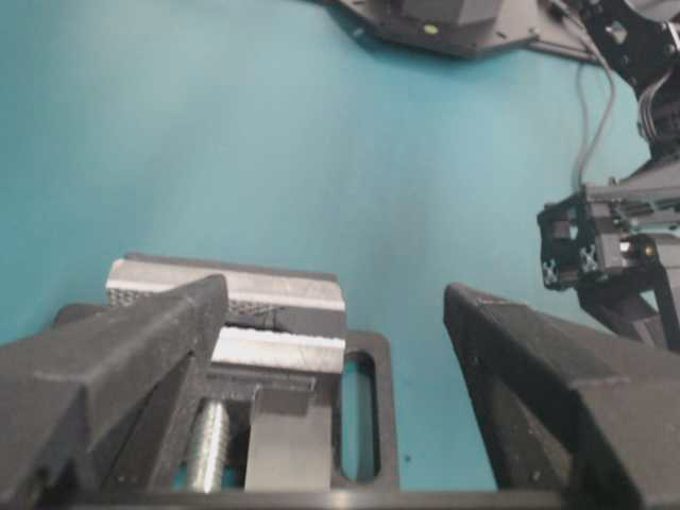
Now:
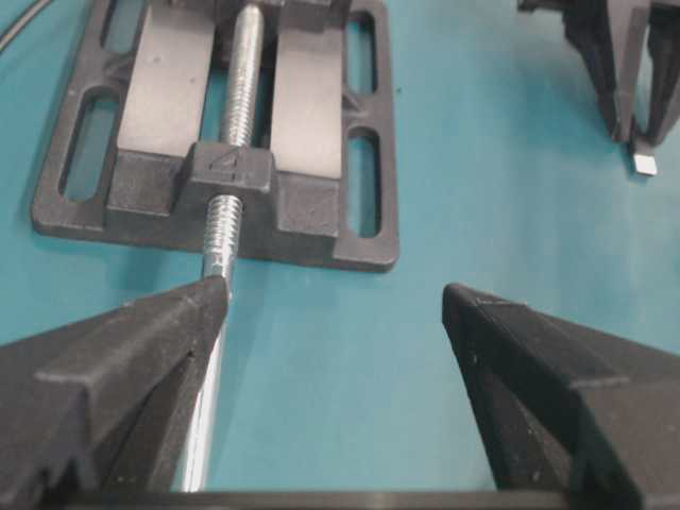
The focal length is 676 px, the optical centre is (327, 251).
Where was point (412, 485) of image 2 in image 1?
out of view
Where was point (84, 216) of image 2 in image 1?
out of view
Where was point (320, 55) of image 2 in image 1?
[303, 450]
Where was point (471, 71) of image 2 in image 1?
hidden
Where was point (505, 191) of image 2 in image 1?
out of view
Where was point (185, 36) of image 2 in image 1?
hidden
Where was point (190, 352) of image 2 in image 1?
on the gripper
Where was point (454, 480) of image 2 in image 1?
out of view
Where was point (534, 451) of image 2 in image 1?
on the gripper
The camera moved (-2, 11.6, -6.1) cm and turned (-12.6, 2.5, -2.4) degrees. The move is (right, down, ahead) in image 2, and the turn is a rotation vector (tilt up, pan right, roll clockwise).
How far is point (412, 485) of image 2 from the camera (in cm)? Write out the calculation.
In image 1: out of view, so can't triangulate
Estimated depth: about 26.8 cm
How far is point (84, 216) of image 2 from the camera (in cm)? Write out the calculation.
In image 1: out of view, so can't triangulate
Estimated depth: about 28.4 cm
